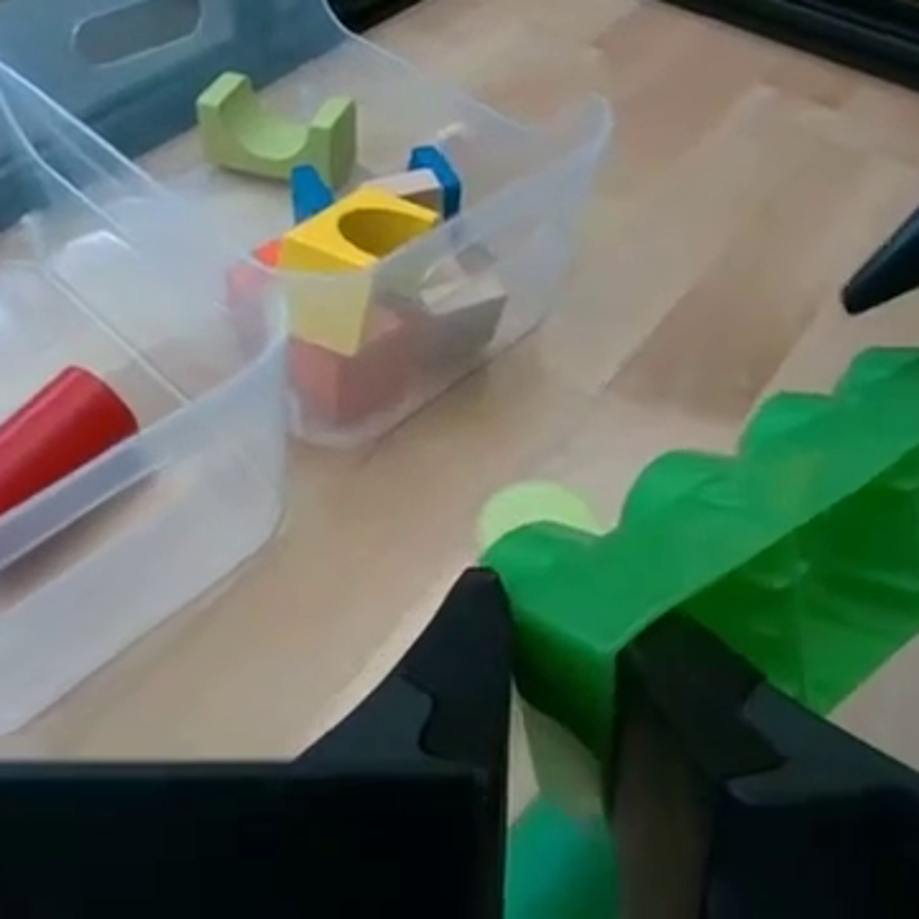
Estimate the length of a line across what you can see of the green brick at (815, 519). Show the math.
Physical size ≈ 4.1 cm
Opposite edges: (759, 410), (887, 660)
Apparent size = √((887 − 759)² + (660 − 410)²) = 281 px
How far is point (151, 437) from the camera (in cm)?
18.1
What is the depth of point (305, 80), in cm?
41.3
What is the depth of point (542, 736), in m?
0.098
